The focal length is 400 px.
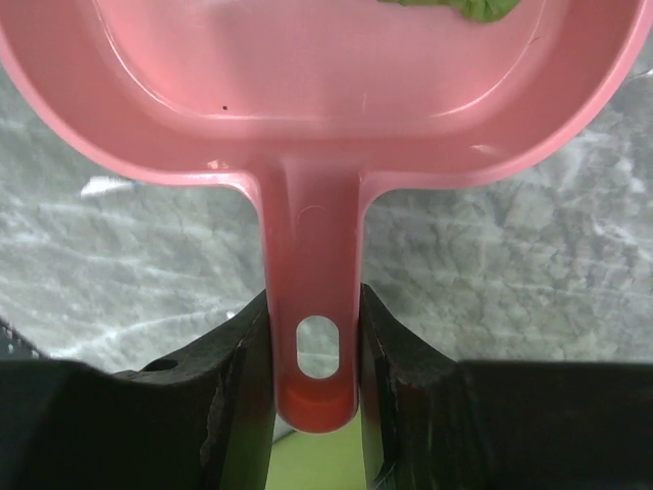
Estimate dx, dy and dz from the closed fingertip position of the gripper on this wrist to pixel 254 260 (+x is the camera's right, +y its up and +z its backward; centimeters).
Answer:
(-3.0, 1.1, -3.0)

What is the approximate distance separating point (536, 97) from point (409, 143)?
3.5 cm

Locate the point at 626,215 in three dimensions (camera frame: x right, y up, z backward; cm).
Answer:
(11.1, 1.0, -15.1)

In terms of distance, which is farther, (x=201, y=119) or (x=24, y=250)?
(x=24, y=250)

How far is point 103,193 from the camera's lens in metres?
0.16

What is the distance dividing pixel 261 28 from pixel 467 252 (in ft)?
0.38

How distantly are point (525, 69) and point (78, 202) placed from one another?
171 millimetres

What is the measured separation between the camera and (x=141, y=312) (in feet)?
0.69

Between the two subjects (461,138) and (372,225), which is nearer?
(461,138)

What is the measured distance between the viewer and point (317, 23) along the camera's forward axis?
0.11 metres

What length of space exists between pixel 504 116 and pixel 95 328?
0.23 metres

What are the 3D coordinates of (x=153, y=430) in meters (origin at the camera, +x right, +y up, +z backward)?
(-0.023, -0.024, -0.050)

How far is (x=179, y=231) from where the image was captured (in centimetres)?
17.1

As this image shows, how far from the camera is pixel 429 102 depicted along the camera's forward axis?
11.8 centimetres

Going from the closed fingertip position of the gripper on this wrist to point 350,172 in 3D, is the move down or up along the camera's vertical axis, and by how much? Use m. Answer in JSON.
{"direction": "up", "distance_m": 0.037}

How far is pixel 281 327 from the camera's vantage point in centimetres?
12.0

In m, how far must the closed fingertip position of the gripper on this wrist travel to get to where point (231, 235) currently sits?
0.05

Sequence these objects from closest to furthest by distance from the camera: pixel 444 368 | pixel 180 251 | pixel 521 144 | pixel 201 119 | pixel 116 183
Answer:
pixel 444 368 < pixel 521 144 < pixel 201 119 < pixel 116 183 < pixel 180 251

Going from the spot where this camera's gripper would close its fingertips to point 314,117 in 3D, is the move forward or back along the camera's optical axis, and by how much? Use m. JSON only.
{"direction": "back", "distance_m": 0.027}

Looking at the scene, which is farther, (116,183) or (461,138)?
(116,183)

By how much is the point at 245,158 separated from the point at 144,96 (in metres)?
0.04

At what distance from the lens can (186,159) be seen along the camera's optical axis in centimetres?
10.7

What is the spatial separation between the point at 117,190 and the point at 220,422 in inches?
4.92

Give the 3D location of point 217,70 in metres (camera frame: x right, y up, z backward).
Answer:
(-0.034, 0.051, -0.118)

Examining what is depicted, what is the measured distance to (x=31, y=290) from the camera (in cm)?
20.5

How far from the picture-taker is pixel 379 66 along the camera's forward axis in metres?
0.12

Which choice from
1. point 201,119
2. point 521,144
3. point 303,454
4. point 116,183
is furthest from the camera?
point 303,454
